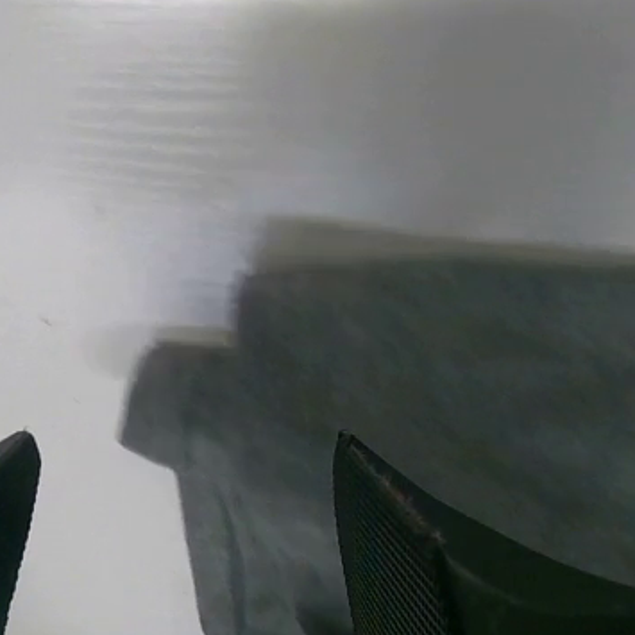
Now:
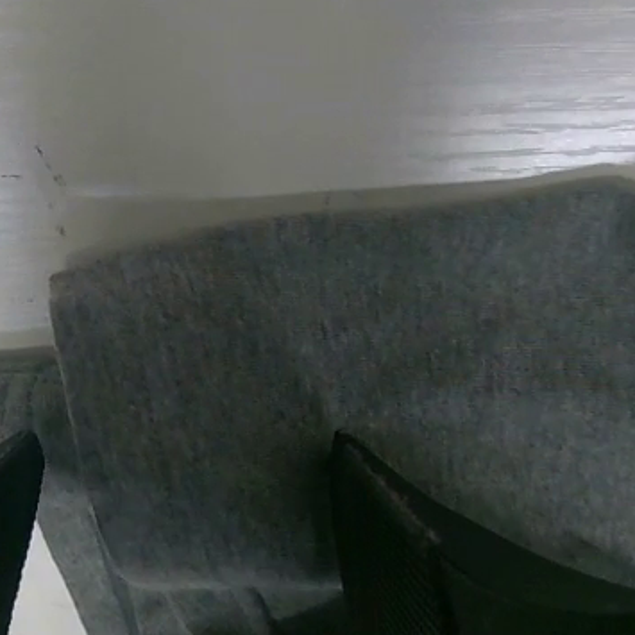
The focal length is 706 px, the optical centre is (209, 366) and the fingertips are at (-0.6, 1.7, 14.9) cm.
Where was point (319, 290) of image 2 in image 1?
[461, 324]
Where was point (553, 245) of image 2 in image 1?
out of view
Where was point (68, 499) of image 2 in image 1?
[208, 482]
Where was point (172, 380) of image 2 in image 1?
[325, 379]
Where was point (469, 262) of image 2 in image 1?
[600, 319]
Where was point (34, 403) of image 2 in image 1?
[200, 389]
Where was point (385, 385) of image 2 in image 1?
[517, 420]
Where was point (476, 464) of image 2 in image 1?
[597, 509]
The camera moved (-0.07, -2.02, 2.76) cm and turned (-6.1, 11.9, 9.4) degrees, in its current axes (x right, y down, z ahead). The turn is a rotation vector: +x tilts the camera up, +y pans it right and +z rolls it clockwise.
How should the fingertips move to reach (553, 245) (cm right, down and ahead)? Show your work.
Match in image 1: out of view, so can't triangulate
Depth by eye ≈ 14.1 cm
Right of the camera = (x − centre x) × depth ÷ focal length = (553 − 209) × 14.1 ÷ 706 = 6.9 cm
Down from the camera = (y − centre y) × depth ÷ focal length = (245 − 366) × 14.1 ÷ 706 = -2.4 cm
Offset = (right, down, depth) − fingertips = (6.9, -2.4, 14.1) − (-0.6, 1.7, 14.9) = (7.5, -4.1, -0.8) cm
If I closed now, would that point be between the fingertips? no
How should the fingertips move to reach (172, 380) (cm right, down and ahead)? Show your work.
Match in image 1: (325, 379)
Lens distortion: small
Corrected for the turn = (325, 379) rotated by (6.1, -11.9, -9.4) degrees = (172, 297)
Shift in y = 297 − 380 = -83 px
Pixels from centre = 297 − 366 = -69 px
Depth = (focal length × move down − pixels from centre × move ahead) ÷ shift = (706 × (-2.02) − (-69) × 2.76) ÷ (-83) = (-1426.12 − (-190.44)) ÷ (-83) = -1235.68 ÷ (-83) = 14.9 cm
Right of the camera = (x − centre x) × depth ÷ focal length = (172 − 209) × 14.9 ÷ 706 = -0.8 cm
Down from the camera = (y − centre y) × depth ÷ focal length = (380 − 366) × 14.9 ÷ 706 = 0.3 cm
Offset = (right, down, depth) − fingertips = (-0.8, 0.3, 14.9) − (-0.6, 1.7, 14.9) = (-0.2, -1.4, 0.0) cm
If I closed now, would that point be between the fingertips? maybe
